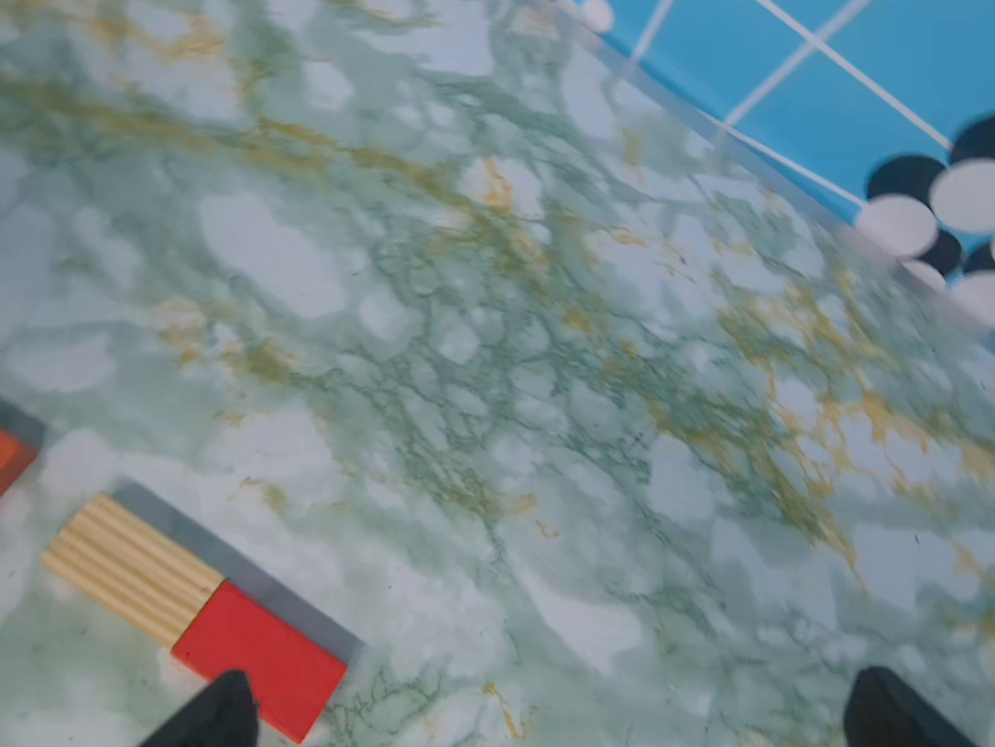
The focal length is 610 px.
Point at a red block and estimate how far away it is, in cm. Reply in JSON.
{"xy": [233, 637], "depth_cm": 24.1}
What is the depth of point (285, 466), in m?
0.28
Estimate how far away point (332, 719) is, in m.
0.25
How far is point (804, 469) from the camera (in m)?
0.37
